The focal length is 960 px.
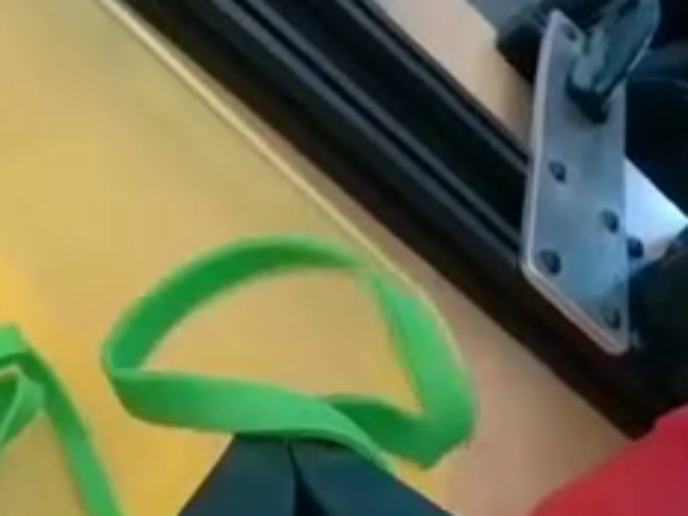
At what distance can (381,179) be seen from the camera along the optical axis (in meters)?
0.316

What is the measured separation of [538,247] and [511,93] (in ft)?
0.400

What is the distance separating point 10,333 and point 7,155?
4.3cm

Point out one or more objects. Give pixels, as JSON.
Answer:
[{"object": "green rubber band", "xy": [277, 357]}]

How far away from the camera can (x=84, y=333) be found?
0.214 m

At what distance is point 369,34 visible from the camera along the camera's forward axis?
0.341m

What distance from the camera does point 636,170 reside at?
0.436 meters

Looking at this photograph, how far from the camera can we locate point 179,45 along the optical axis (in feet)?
0.969

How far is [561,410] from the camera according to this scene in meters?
0.335

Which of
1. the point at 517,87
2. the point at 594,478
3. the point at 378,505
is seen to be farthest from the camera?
the point at 517,87

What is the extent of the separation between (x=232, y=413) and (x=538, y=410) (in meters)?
0.239

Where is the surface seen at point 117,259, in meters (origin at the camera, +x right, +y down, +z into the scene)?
(-0.052, 0.000, 0.213)

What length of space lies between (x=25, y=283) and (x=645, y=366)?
0.736ft

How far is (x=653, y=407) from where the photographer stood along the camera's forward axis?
35.1 cm

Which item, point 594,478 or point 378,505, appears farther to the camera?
point 594,478

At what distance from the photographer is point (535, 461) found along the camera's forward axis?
31.1cm

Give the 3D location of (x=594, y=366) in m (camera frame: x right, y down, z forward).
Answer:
(0.084, 0.038, 0.347)
